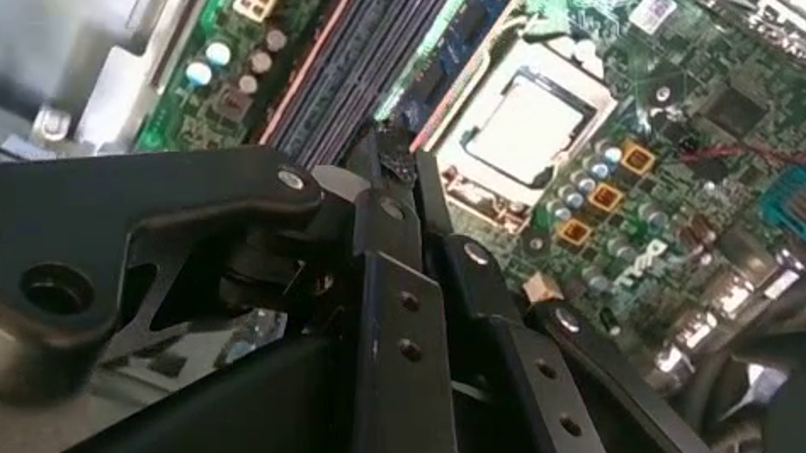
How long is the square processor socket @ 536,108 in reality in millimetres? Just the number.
66
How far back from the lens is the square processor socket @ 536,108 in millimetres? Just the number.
240
